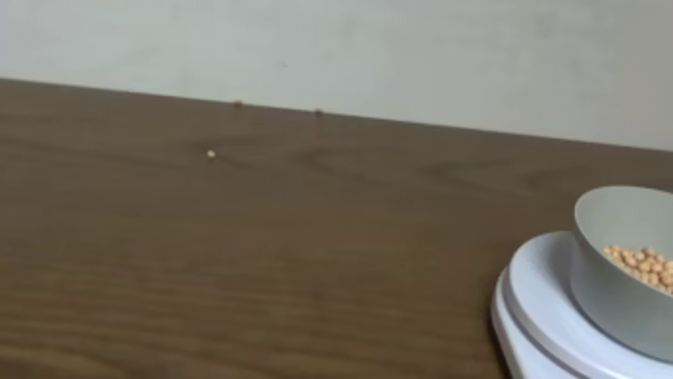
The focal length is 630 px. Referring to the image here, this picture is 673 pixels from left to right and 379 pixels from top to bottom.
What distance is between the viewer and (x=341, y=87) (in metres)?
0.612

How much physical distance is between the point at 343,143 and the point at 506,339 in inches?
10.82

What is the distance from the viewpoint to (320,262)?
404 millimetres

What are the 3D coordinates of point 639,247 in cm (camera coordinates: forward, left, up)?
(37.5, -18.9, -3.6)

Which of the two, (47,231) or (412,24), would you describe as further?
(412,24)

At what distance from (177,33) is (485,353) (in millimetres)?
396

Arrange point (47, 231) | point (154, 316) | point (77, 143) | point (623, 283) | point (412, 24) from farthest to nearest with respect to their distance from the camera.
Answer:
point (412, 24) > point (77, 143) > point (47, 231) > point (154, 316) > point (623, 283)

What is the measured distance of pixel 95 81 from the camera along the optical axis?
59.4 cm

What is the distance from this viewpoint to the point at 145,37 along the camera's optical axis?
577mm

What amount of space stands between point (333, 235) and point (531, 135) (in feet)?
1.024

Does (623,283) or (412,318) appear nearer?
(623,283)

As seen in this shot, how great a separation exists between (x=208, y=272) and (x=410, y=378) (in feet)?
0.452

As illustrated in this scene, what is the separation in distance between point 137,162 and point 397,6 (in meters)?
0.269

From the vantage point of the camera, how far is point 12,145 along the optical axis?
0.483 metres

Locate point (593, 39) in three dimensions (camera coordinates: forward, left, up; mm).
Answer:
(604, -253, 147)

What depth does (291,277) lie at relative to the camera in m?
0.386

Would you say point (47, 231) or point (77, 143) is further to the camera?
point (77, 143)

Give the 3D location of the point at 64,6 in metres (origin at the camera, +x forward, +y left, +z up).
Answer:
(0.560, 0.232, 0.156)

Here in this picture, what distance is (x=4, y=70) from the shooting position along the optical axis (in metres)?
0.583

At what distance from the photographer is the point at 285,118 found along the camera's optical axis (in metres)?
0.589

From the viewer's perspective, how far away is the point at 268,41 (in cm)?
58.5

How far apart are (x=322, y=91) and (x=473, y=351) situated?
1.102 ft

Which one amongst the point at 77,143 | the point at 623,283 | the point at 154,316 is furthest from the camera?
the point at 77,143
